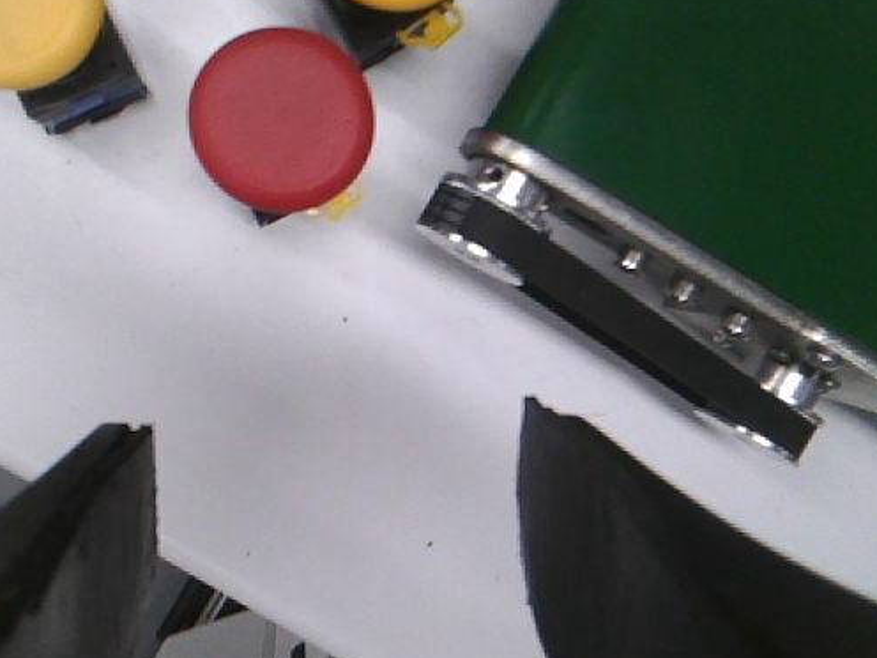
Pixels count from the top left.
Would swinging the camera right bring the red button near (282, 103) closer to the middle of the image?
No
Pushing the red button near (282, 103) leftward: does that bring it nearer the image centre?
No
